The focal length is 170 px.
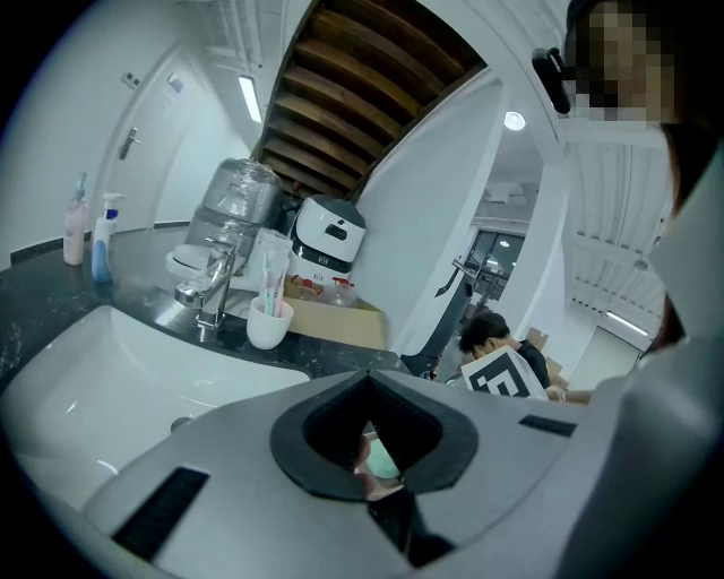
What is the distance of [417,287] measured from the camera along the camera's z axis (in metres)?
0.819

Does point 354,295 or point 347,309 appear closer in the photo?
point 347,309

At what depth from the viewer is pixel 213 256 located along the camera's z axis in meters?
0.234

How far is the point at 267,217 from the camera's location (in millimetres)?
1162

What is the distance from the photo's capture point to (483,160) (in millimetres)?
658

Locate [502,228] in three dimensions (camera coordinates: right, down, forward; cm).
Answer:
(513.5, -215.6, 515.6)

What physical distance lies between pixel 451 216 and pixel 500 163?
18.096 feet

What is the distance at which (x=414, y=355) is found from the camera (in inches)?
49.01

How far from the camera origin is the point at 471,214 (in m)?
0.735

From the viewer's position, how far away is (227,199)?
0.897 m

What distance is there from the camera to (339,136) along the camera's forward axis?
1.360 metres

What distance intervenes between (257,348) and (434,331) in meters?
1.254

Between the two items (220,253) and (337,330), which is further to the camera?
(337,330)

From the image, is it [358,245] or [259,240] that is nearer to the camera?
[259,240]

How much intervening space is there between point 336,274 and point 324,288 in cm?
18.3

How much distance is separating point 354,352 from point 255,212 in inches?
47.63

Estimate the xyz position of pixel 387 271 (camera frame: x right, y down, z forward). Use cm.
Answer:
(14.7, -9.6, 108.1)

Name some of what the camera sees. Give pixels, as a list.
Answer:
- soap [382,459]
